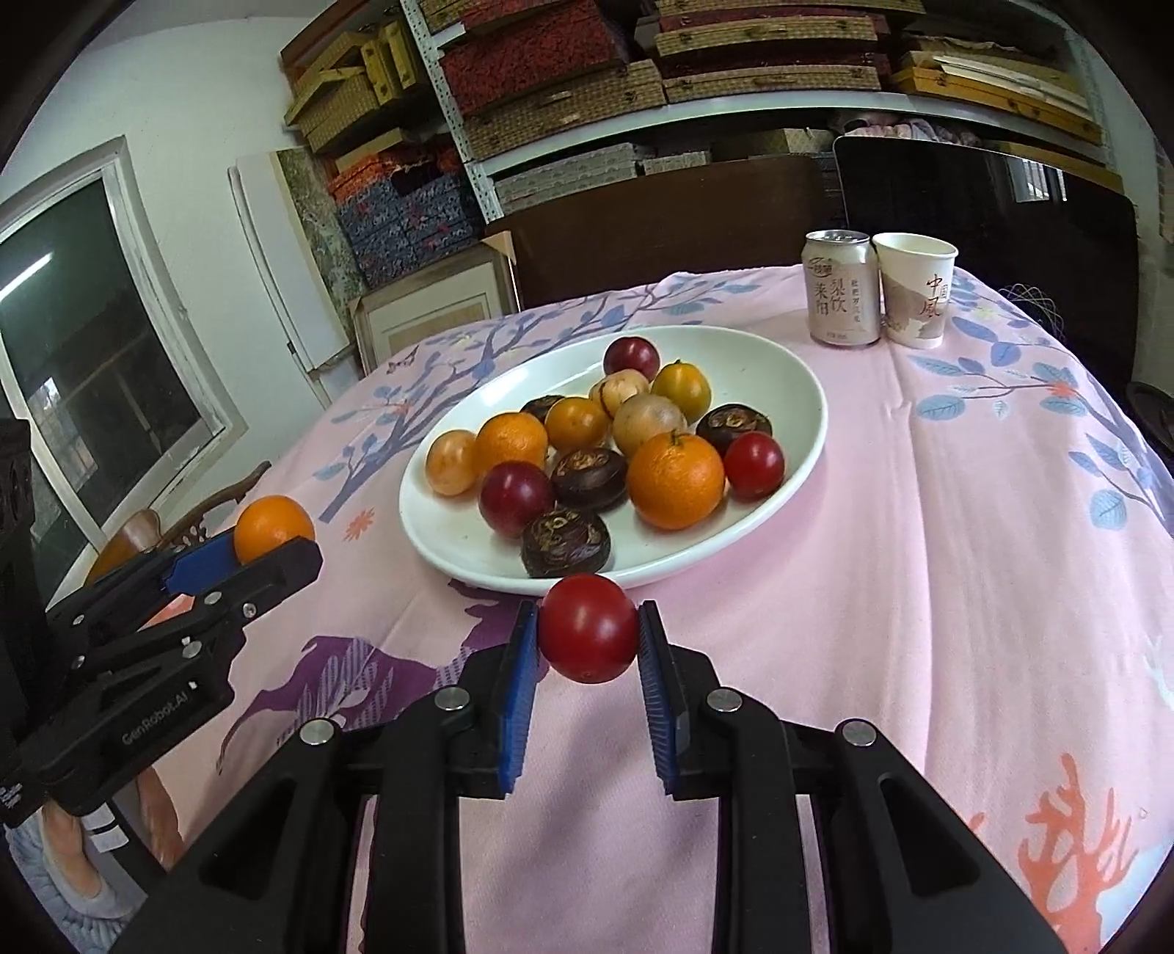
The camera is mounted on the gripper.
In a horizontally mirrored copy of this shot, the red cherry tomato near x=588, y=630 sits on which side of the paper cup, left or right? right
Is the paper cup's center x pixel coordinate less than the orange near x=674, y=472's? no
